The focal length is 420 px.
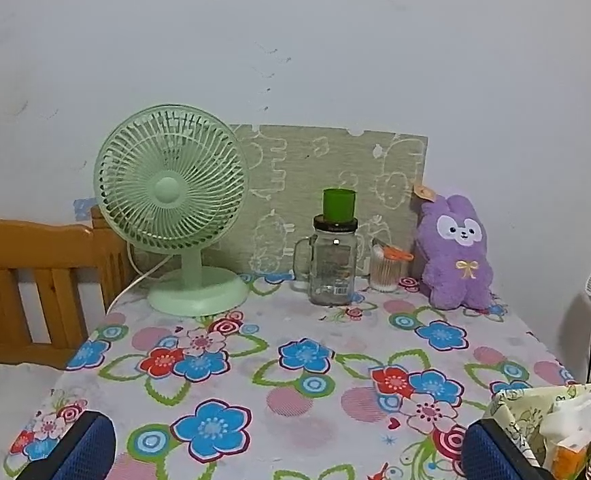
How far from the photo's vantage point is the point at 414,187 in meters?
0.78

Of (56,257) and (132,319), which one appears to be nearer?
(132,319)

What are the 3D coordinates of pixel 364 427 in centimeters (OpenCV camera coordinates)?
(7.5, 19.8, 41.1)

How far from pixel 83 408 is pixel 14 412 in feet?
0.66

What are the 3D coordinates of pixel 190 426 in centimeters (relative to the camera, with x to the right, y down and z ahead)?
(-11.1, 19.5, 40.2)

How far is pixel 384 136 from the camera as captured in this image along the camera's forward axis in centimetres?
76.0

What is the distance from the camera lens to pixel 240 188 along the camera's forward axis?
1.898 feet

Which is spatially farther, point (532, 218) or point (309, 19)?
point (532, 218)

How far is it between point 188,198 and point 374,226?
1.302 feet

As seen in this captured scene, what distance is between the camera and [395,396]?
0.47 metres

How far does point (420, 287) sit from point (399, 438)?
430 millimetres

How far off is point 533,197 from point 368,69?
44.0 centimetres

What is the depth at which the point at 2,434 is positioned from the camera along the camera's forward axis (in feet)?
1.41

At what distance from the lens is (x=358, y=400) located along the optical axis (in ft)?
1.50

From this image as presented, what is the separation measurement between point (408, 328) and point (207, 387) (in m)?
0.33

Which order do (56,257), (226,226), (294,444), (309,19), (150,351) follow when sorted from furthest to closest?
(56,257) → (309,19) → (226,226) → (150,351) → (294,444)

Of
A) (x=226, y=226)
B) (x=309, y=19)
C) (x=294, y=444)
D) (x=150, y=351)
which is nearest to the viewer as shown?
(x=294, y=444)

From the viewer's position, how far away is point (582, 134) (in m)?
0.76

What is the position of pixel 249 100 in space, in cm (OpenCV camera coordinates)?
(-8.1, -25.5, 73.2)

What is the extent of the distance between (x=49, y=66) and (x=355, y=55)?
1.936 feet

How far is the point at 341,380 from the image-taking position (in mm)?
493

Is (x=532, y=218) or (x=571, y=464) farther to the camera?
(x=532, y=218)

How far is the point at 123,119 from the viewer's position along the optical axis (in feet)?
2.38
